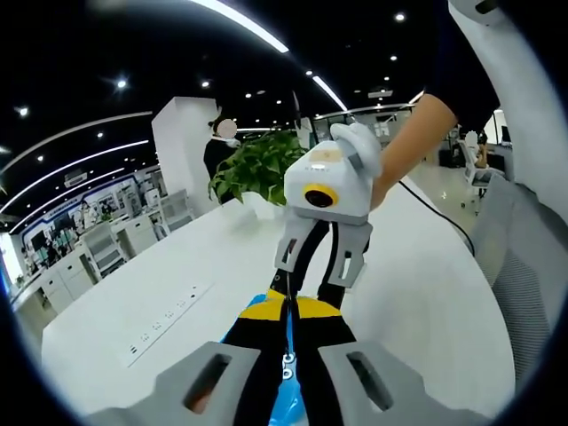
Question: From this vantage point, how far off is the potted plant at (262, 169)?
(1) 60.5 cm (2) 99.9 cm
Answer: (1) 60.5 cm

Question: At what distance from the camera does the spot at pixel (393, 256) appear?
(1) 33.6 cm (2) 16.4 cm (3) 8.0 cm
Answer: (1) 33.6 cm

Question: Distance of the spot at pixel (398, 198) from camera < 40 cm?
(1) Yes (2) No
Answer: (2) No

